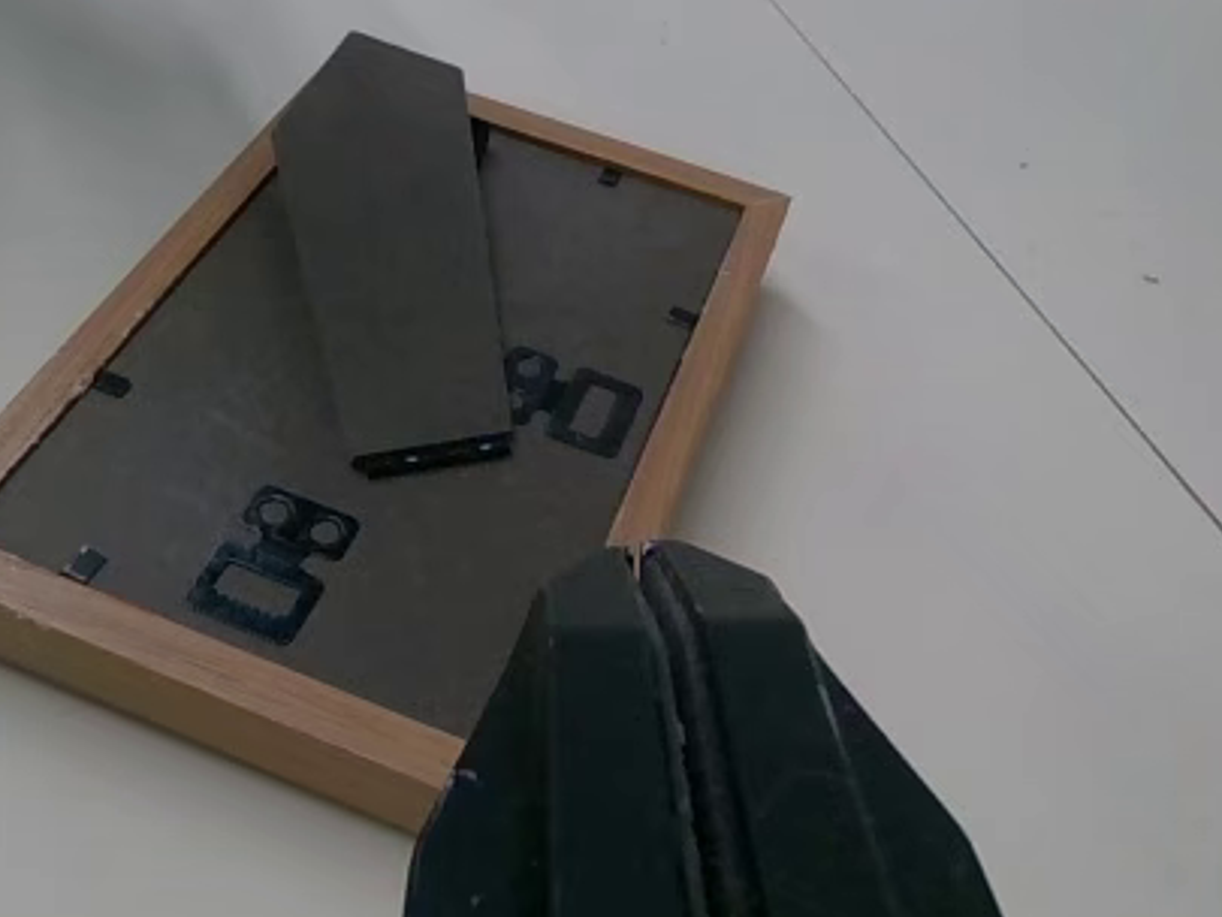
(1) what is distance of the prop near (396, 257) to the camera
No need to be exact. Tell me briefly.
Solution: Looking through the camera, the prop near (396, 257) is about 24 centimeters away.
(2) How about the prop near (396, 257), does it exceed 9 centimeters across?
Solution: No
